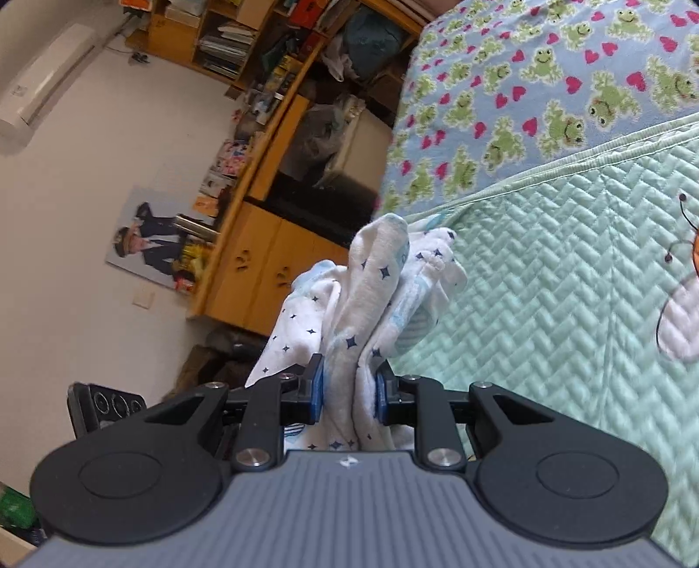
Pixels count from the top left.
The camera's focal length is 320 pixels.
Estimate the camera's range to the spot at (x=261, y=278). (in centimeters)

108.5 centimeters

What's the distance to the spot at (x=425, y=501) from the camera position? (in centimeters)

4.6 centimeters

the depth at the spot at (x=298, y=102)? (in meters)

1.208 meters

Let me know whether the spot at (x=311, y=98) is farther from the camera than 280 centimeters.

no

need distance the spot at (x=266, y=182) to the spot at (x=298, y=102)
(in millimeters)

418 millimeters

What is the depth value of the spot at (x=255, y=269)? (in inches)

42.4 inches

